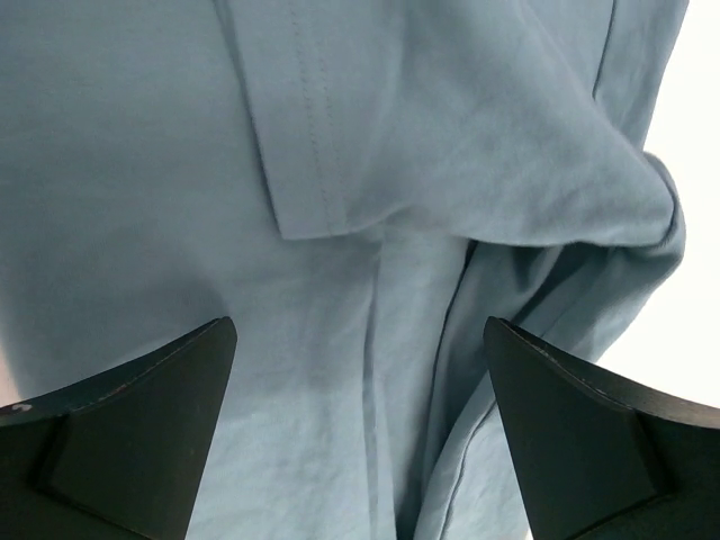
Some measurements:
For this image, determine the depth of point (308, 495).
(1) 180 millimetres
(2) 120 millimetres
1
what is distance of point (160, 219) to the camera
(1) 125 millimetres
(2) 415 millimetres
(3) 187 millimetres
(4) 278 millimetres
1
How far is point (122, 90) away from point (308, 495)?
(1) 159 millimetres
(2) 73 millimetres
1
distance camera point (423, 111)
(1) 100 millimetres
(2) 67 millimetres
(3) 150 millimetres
3
